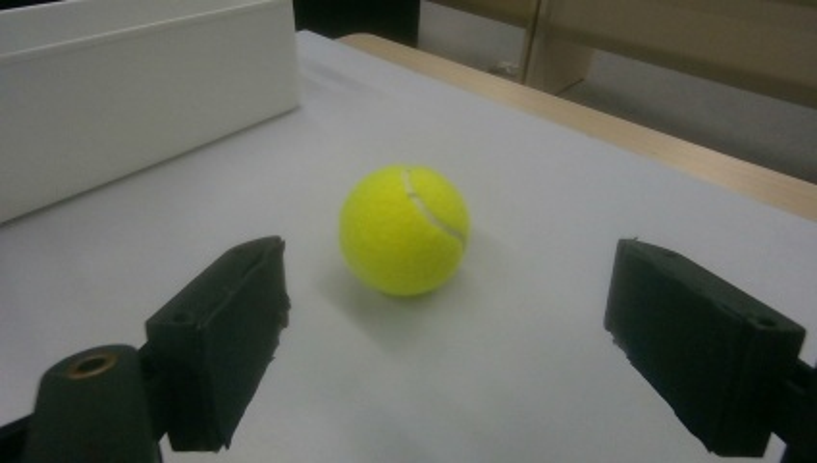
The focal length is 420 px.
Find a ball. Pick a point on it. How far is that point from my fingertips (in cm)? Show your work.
Where the fingertips would meet: pixel (440, 255), depth ≈ 11.2 cm
Ball: pixel (405, 230), depth ≈ 18.8 cm
Forward = object depth − fingertip depth = 18.8 − 11.2 = 7.6 cm
Right of the fingertips ≈ -1.0 cm
Down from the fingertips ≈ -0.7 cm
Distance = √(forward² + right² + down²) = √(7.6² + (-1.0)² + (-0.7)²) = 7.7 cm
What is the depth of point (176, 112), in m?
0.303
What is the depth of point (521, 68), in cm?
171.6
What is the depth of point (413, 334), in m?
0.212
